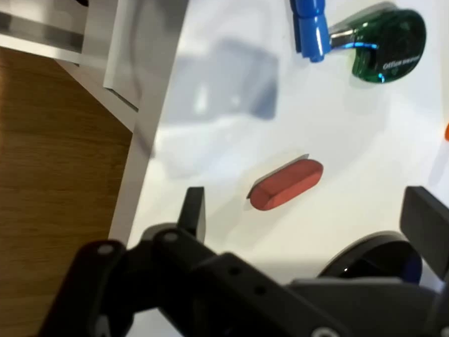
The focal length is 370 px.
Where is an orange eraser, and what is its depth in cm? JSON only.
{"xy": [286, 185], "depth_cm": 25.6}
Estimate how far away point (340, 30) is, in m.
0.235
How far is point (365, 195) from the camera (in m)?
0.342
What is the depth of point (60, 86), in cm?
85.5
